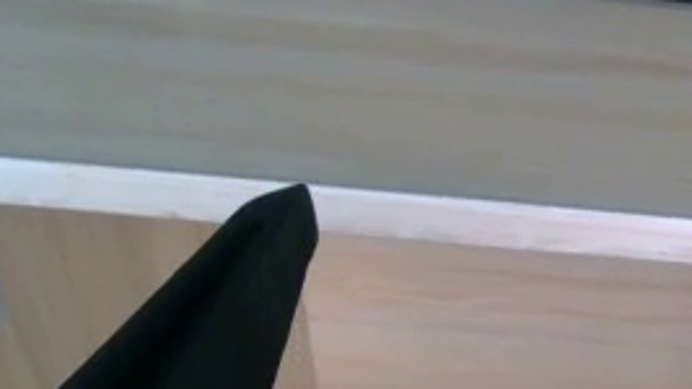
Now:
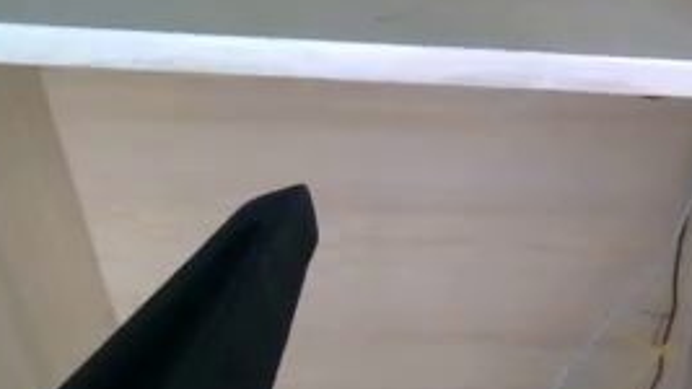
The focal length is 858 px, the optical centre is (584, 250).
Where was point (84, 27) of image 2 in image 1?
[593, 195]
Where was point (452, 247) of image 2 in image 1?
out of view
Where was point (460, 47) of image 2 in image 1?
out of view
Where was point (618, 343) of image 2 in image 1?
out of view
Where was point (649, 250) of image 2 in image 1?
out of view
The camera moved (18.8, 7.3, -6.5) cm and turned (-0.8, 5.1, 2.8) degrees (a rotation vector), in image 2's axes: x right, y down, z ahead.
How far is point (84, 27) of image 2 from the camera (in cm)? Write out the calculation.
In image 1: (593, 195)
Lens distortion: small
Without the rotation = (593, 195) rotated by (0.8, -5.1, -2.8) degrees = (513, 184)
Shift in x = 513 - 84 = 429 px
Pixels from centre = 513 - 584 = -71 px
Depth = (focal length * move right - pixels from centre * move ahead) / shift = (858 * 18.8 - (-71) * (-6.5)) / 429 = (16130.4 - 461.5) / 429 = 15668.9 / 429 = 36.5 cm
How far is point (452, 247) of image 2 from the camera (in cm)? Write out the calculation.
In image 1: out of view, so can't triangulate
Depth by eye ~ 98.2 cm
